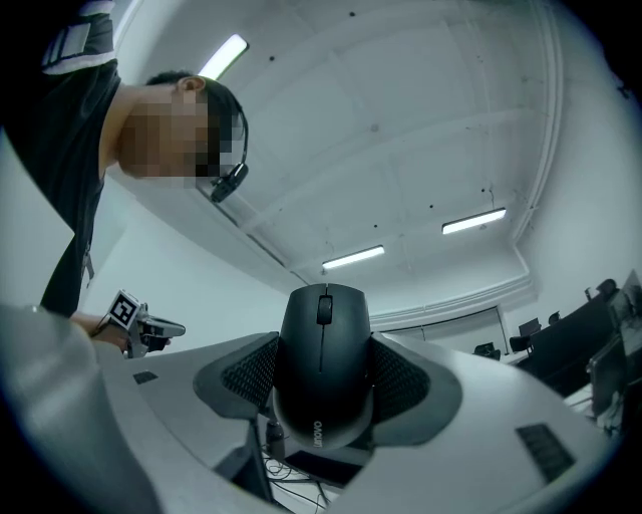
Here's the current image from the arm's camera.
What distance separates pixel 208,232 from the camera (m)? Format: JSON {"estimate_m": 2.38}
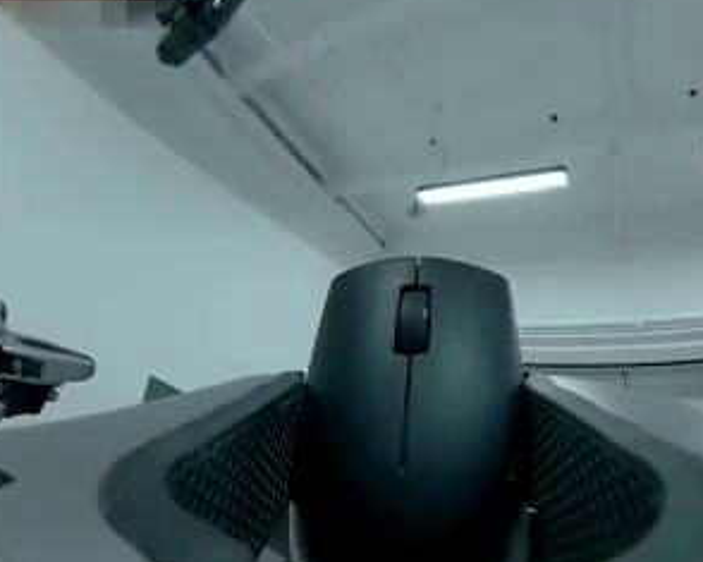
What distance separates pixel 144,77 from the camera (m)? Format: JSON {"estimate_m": 2.30}
